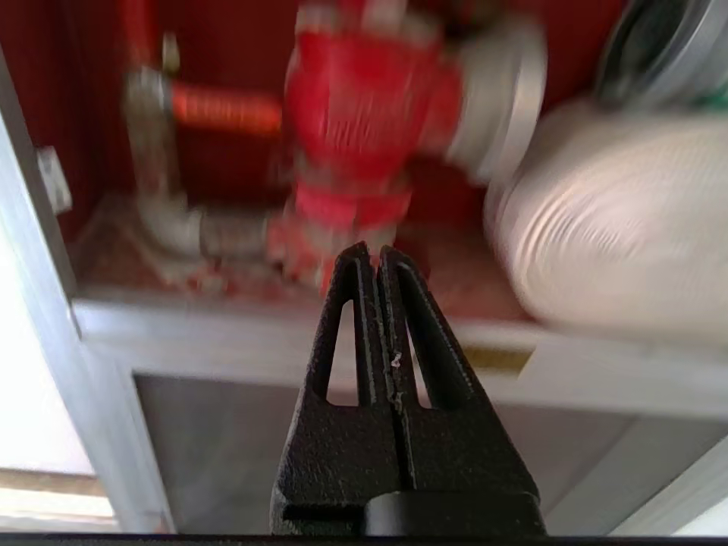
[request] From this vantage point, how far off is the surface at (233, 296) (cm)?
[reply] ~40.3 cm
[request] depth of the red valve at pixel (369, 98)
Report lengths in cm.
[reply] ~30.6 cm
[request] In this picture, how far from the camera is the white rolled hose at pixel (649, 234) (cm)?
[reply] ~38.4 cm
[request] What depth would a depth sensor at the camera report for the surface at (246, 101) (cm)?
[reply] ~31.9 cm
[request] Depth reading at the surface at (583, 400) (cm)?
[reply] ~45.0 cm
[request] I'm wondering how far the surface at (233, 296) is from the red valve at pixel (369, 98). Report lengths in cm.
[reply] ~19.5 cm
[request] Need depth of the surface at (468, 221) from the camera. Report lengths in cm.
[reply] ~51.1 cm
